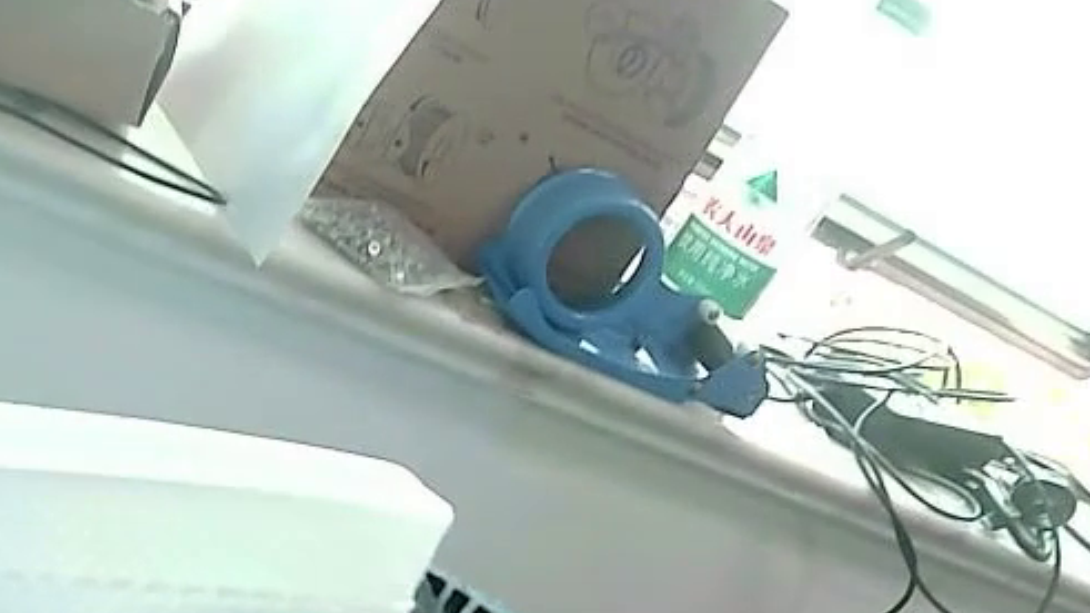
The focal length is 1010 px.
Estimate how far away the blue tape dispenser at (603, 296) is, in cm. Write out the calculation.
Physical size ~ 14.7 cm
Opposite edges: (527, 194), (681, 401)
Size in the image = sqrt((681 - 527)**2 + (401 - 194)**2) = 258 px
Depth = focal length * physical size / size in the image = 1010 * 14.7 / 258 = 57.5 cm
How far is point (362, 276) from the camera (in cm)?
48.7
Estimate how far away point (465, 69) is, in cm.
51.4
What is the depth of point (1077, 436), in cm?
116.1
